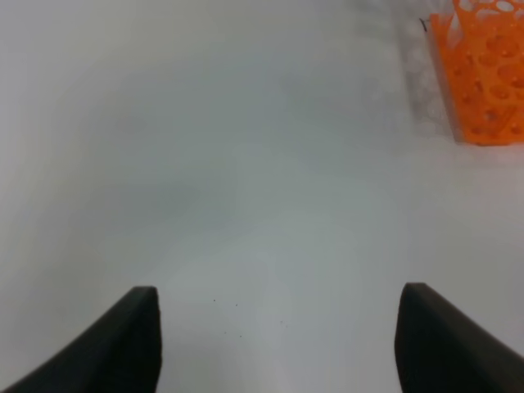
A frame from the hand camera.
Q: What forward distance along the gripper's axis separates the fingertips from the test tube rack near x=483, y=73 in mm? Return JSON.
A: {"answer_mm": 279}
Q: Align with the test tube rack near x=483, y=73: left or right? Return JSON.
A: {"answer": "right"}
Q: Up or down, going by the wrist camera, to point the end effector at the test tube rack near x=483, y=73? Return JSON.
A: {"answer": "up"}
